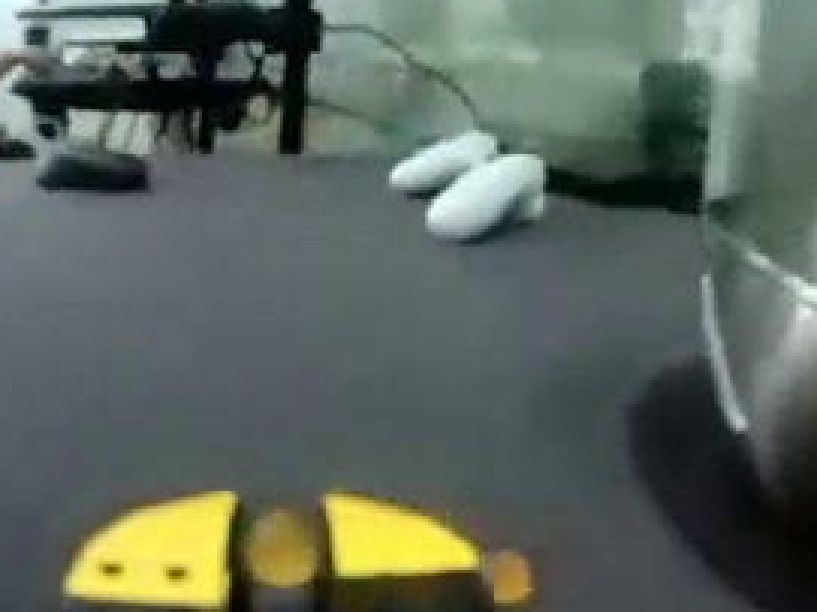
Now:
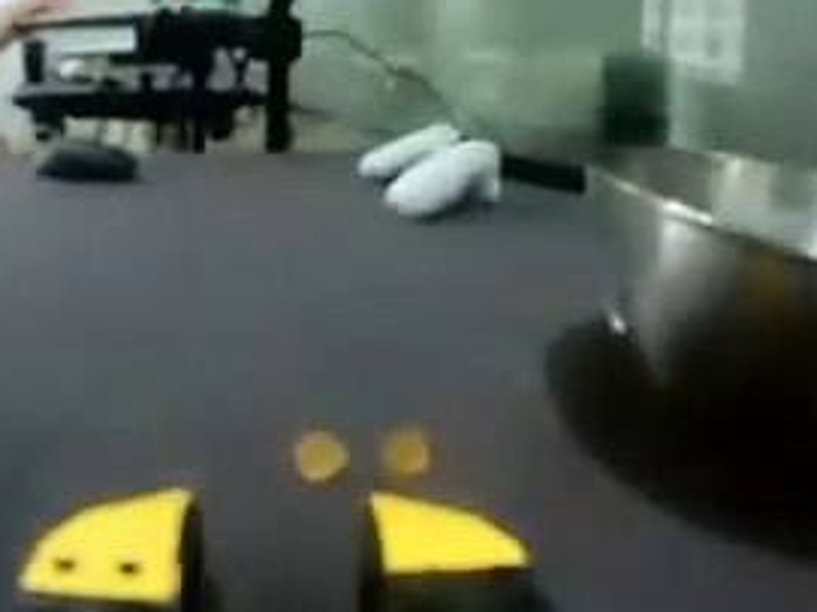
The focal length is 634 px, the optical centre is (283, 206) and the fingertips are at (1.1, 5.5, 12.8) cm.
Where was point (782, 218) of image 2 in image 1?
out of view
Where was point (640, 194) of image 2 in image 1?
[772, 270]
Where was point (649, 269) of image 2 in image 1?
[773, 353]
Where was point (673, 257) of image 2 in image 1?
[801, 344]
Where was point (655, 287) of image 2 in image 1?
[777, 373]
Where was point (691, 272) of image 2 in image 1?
out of view
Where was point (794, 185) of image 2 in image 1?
out of view
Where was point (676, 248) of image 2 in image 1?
[806, 335]
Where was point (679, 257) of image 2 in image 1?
[808, 345]
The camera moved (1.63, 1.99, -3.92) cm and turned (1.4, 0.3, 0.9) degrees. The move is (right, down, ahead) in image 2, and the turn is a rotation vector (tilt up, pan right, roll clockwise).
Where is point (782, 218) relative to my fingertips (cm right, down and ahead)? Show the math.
Match in image 1: out of view, so can't triangulate
Depth ~ 22.9 cm
Right of the camera ~ 23.4 cm
Down from the camera ~ 0.6 cm
Offset = (right, down, depth) - fingertips = (23.4, 0.6, 22.9) - (1.1, 5.5, 12.8) = (22.3, -4.9, 10.1) cm
If I closed now, would that point be between the fingertips? no
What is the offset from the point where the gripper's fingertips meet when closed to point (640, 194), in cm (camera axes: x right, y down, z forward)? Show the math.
Match in image 1: (772, 270)
Lens distortion: too large to triangulate
Depth ~ 15.3 cm
Right of the camera ~ 9.7 cm
Down from the camera ~ -0.3 cm
Offset = (right, down, depth) - fingertips = (9.7, -0.3, 15.3) - (1.1, 5.5, 12.8) = (8.6, -5.8, 2.5) cm
If I closed now, would that point be between the fingertips? no
